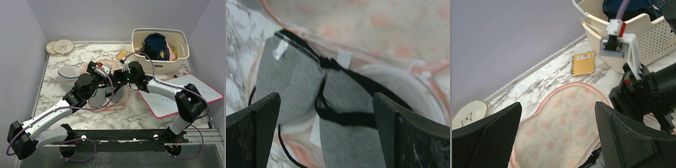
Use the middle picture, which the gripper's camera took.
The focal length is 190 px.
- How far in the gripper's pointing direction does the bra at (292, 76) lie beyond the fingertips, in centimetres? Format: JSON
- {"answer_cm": 9.2}
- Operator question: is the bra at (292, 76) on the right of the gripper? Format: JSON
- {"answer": false}
